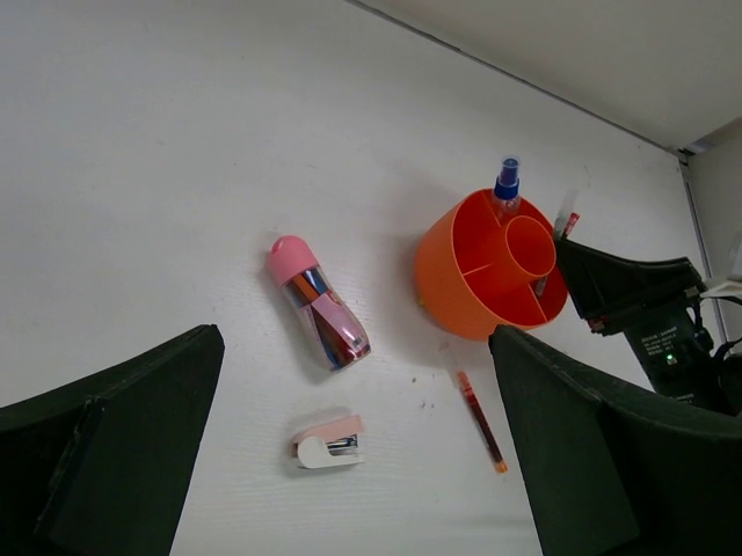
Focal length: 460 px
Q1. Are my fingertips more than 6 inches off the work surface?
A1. yes

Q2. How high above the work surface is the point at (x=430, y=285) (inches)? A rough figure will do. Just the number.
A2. 2

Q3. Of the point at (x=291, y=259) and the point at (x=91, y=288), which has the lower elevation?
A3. point at (x=91, y=288)

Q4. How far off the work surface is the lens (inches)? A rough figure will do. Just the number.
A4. 16

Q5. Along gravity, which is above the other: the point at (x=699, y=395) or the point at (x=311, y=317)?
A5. point at (x=699, y=395)

